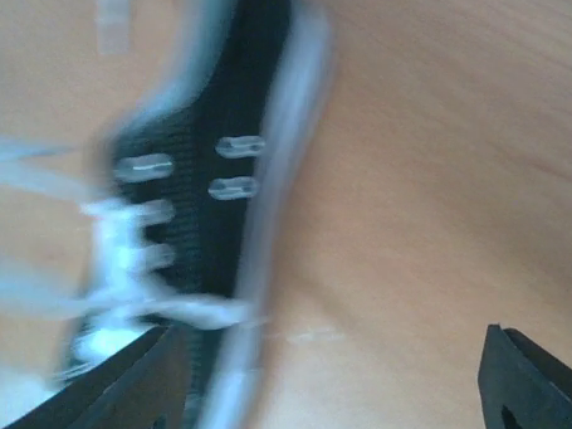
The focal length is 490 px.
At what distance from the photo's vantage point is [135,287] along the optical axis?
8.02 inches

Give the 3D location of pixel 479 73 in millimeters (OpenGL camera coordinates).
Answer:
(88, 64, -212)

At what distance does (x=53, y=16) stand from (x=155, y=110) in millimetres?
187

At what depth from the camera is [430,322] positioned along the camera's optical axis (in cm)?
20.2

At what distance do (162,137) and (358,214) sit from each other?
0.091 m

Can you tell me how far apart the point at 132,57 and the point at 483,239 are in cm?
22.5

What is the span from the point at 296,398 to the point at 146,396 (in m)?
0.148

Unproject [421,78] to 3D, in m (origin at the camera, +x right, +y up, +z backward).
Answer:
(0.064, 0.064, -0.223)

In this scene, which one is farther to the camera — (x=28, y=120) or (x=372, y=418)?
(x=28, y=120)

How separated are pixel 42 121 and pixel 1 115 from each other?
0.124 ft

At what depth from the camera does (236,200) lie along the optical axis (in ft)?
0.679

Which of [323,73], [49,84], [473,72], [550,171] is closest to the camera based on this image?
[550,171]

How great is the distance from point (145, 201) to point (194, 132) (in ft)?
0.112

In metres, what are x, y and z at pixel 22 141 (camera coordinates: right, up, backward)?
(-0.164, 0.046, -0.318)

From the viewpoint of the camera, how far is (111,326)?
0.697ft

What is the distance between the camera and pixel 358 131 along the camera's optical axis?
23.0cm

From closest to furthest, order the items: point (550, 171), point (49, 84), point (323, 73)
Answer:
point (550, 171) < point (323, 73) < point (49, 84)

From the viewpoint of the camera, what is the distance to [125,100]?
0.957 feet

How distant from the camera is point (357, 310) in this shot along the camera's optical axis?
21.5 cm

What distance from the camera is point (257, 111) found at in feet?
0.688

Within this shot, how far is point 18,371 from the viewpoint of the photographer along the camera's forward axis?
0.281 metres

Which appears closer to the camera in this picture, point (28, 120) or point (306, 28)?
point (306, 28)

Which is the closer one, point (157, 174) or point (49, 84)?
point (157, 174)
